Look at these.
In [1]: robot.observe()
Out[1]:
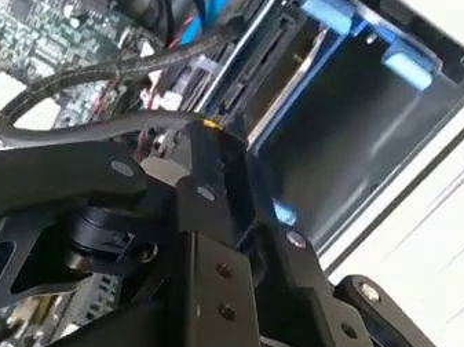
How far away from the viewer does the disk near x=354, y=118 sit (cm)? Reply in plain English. It's roughly 24.9 cm from the lens.
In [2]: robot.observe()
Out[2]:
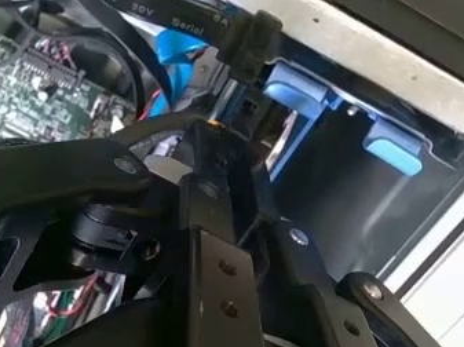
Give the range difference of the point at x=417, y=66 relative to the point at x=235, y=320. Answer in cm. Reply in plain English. 5.0 cm farther.
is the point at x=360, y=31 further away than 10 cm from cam yes
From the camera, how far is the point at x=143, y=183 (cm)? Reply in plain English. Close to 11.2 cm.
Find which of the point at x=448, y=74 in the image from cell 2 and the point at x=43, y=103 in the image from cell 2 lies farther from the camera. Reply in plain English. My answer is the point at x=43, y=103 in the image from cell 2.
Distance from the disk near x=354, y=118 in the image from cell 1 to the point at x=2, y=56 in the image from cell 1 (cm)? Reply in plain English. About 22.1 cm, straight-line.
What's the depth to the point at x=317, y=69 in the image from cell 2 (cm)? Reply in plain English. 15.1 cm.
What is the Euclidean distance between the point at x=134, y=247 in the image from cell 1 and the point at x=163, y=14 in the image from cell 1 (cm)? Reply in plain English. Roughly 23.5 cm.
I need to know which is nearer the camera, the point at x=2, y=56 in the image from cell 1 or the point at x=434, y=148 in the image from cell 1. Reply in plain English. The point at x=434, y=148 in the image from cell 1 is the nearer one.
